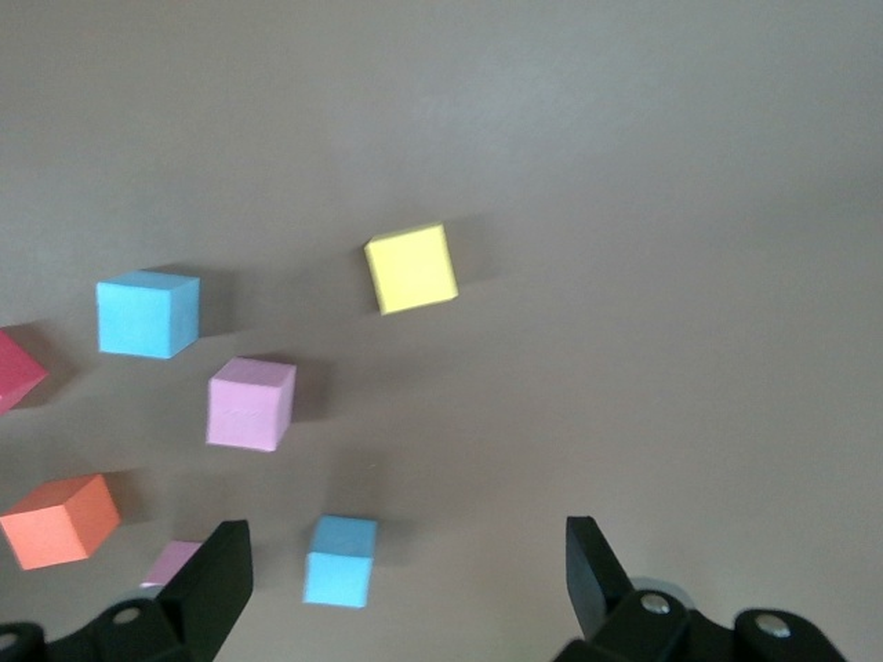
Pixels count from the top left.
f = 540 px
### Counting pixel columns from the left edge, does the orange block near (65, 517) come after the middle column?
no

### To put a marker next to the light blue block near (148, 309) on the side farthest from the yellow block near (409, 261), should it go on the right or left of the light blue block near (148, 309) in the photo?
left

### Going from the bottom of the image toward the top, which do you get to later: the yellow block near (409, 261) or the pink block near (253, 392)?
the yellow block

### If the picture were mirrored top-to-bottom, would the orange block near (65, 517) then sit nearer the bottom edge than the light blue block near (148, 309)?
no

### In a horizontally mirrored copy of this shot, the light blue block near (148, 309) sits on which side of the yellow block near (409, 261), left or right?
right

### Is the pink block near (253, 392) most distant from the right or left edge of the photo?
right

